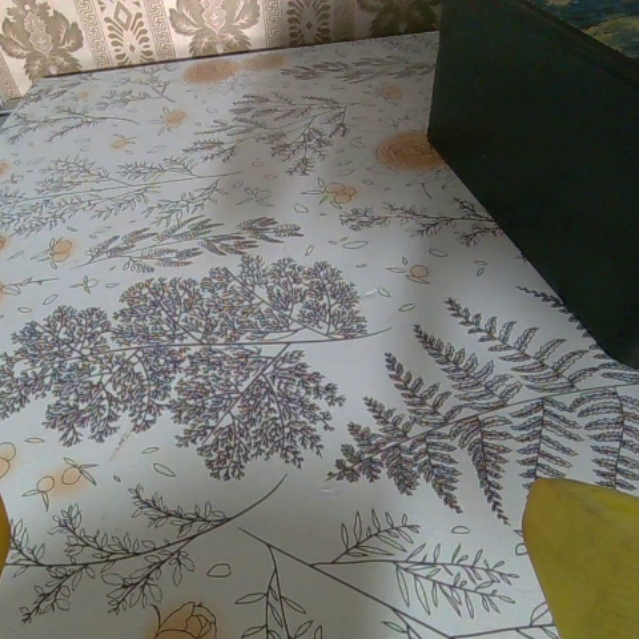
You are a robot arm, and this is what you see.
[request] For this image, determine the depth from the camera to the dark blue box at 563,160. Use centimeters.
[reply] 17.9
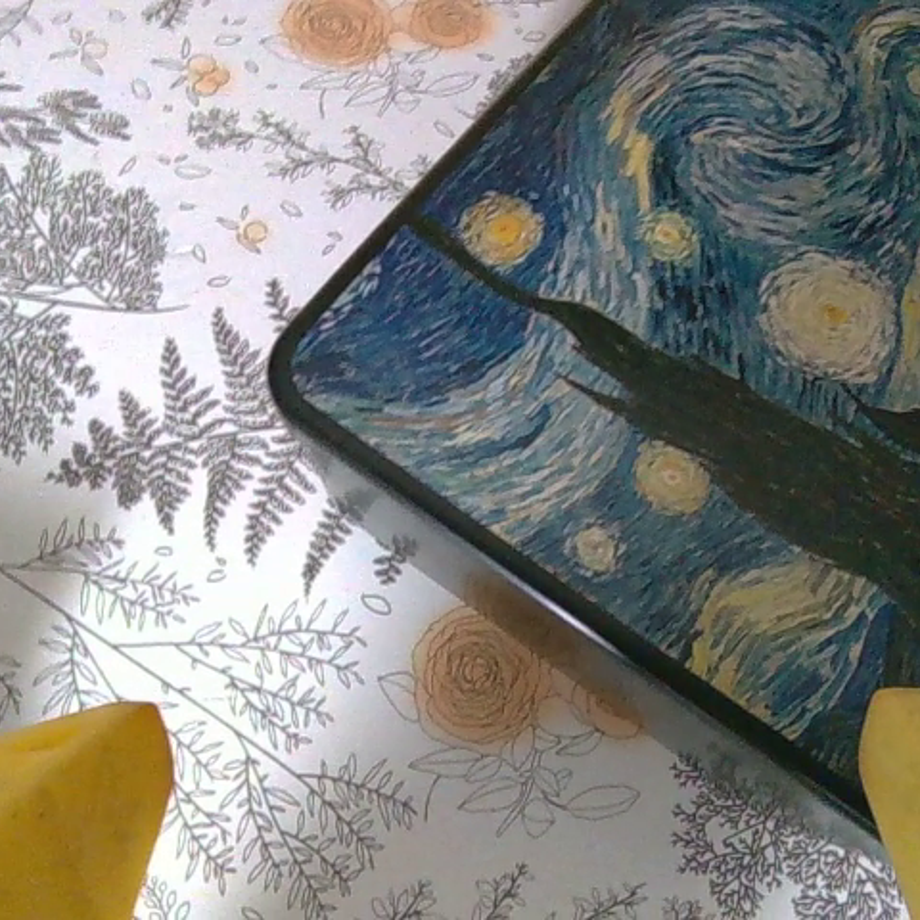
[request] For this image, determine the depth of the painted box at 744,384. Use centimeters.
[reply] 15.5
